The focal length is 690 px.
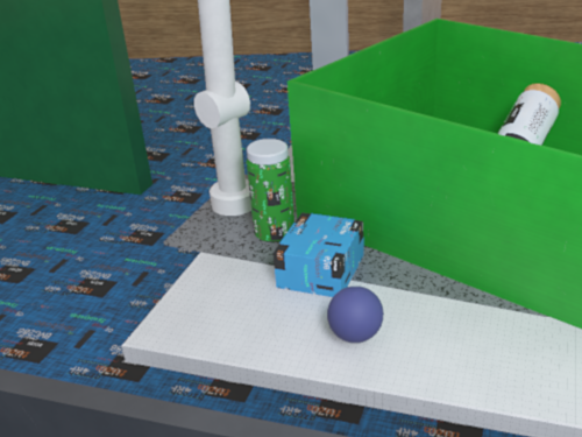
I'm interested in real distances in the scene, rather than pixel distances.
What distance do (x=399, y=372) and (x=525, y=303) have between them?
0.650 feet

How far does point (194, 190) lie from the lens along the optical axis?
263.4cm

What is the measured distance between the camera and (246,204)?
1073 millimetres

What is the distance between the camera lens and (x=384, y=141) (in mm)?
878

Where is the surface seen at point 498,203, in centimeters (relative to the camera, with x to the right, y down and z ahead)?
(24.8, -1.8, 79.9)

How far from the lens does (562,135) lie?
1122 millimetres

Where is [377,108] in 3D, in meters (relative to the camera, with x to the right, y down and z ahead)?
(0.109, -0.138, 0.863)

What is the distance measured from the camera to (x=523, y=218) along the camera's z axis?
78.4 centimetres

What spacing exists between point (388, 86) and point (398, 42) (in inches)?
2.90

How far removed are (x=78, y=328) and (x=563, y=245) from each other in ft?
5.035

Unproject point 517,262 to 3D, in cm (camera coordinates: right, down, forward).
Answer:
(27.7, 5.4, 81.7)

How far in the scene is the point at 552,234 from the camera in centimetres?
76.7

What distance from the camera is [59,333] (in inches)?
77.42

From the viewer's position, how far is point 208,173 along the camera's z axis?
2.753 m

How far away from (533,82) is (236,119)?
50.1 cm

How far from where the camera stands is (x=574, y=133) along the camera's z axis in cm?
110.6
